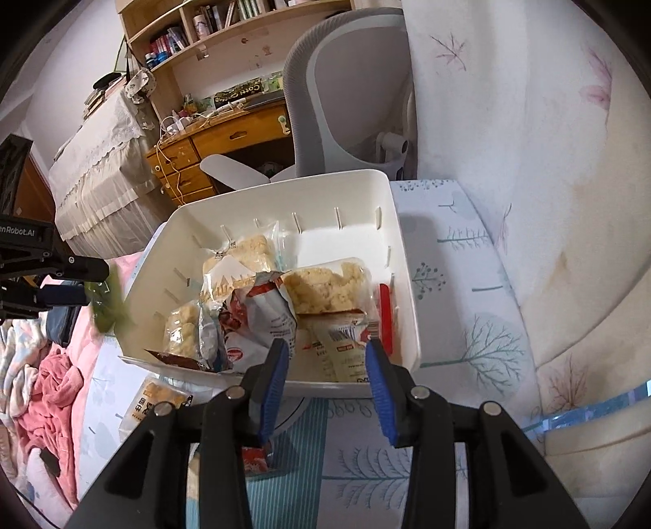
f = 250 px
1. the depth at the spot at pixel (156, 398) in cm? Number only.
20.2
2. Tell me how far into the scene the spot at pixel (511, 191) sits, measured from the camera. Measure in cm. Number only.
22.5
3. Find the depth of the spot at pixel (253, 72). Measure in cm. Number only.
105.0
4. what depth is the spot at pixel (361, 198) at
Measure in cm. Number only.
31.5
5. Please give distance of the spot at pixel (511, 191) from the spot at pixel (263, 256). Measure in cm. Number only.
32.5
6. i need the depth for the spot at pixel (263, 256)
Measure in cm. Number only.
31.4
7. What distance separates the spot at pixel (242, 398) from the camera in cm? Number only.
7.0
